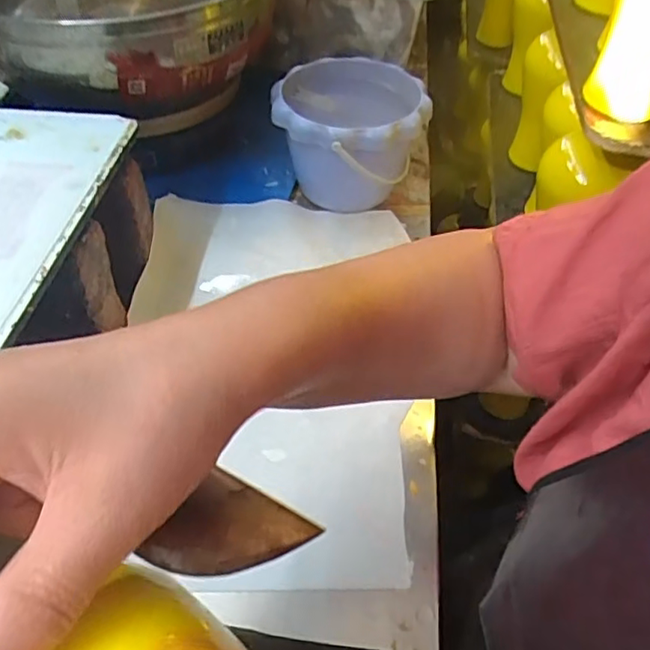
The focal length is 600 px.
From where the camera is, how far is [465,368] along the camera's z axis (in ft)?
1.036

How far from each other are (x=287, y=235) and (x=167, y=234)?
0.122 m

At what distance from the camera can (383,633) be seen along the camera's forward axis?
0.378m

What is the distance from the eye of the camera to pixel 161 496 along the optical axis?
171 millimetres

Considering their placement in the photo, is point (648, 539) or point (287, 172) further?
point (287, 172)

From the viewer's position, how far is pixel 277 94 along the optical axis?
0.585 metres

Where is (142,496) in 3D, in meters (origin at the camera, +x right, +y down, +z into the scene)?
(-0.051, 0.048, 0.168)

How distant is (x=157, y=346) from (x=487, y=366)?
20.0cm

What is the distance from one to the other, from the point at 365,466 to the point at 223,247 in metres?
0.286

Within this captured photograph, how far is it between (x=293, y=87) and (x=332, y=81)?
50mm

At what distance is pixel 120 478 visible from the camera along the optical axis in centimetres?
16.6

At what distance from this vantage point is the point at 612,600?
22.4 cm

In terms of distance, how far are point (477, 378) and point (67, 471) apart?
9.01 inches

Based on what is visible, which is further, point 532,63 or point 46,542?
point 532,63

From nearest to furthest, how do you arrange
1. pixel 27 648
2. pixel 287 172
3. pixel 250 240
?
pixel 27 648, pixel 250 240, pixel 287 172

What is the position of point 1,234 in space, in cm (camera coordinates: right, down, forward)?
(-22.2, -6.2, 41.2)

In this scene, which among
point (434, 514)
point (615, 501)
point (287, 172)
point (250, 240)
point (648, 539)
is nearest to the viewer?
point (648, 539)

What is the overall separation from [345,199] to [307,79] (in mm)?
136

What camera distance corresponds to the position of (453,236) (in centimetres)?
33.5

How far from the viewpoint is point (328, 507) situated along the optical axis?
1.390ft

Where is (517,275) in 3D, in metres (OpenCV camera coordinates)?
(0.097, -0.025, 0.303)

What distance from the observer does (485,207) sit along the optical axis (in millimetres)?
1289

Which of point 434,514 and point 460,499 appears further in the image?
point 460,499
